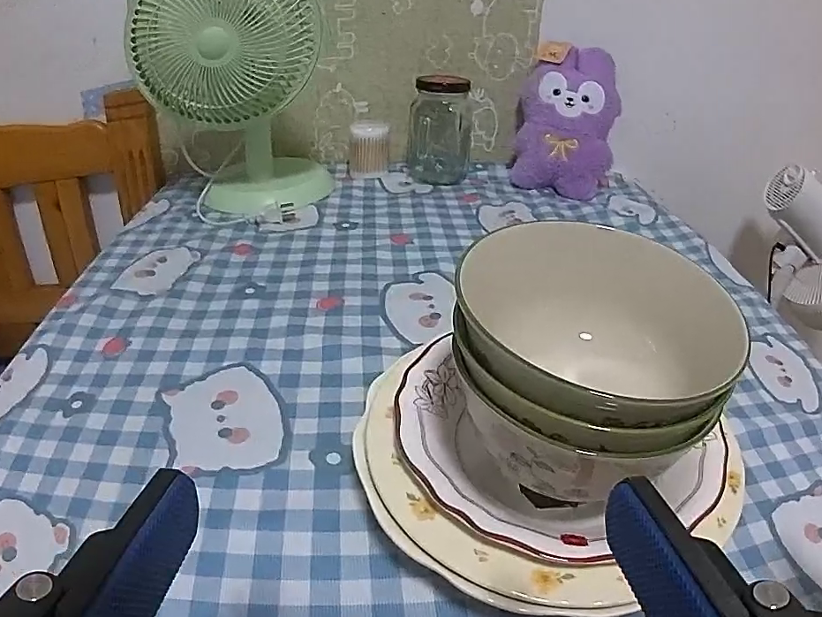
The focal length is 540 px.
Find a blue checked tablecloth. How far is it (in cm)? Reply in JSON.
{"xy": [252, 379], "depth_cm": 36.7}
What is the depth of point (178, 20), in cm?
45.1
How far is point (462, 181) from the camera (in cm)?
72.4
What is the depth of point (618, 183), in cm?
76.1
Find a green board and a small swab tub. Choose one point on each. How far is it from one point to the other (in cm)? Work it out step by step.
Green board: pixel (428, 34), depth ≈ 68.3 cm
Small swab tub: pixel (368, 147), depth ≈ 69.5 cm
Gap across the image ≈ 18.8 cm
Depth gap = 69.5 - 68.3 = 1.2 cm
Straight-line distance = √(gap across the image² + depth gap²) = √(18.8² + 1.2²) = 18.8 cm
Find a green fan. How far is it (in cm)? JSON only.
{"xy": [225, 43], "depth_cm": 47.0}
